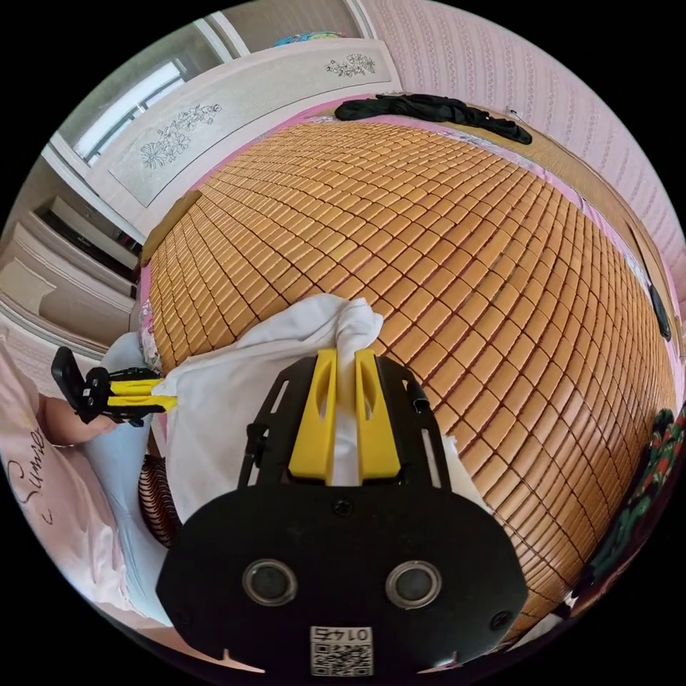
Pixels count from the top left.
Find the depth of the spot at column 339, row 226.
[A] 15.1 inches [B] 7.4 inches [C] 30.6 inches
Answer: [B]
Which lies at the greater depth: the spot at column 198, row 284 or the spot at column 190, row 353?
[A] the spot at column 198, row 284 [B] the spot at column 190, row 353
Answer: [A]
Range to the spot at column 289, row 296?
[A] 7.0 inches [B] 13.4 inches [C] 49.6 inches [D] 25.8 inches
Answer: [A]
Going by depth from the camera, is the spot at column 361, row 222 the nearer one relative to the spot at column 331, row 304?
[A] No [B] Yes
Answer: [A]
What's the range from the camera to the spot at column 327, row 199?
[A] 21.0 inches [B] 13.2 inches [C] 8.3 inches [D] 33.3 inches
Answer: [C]
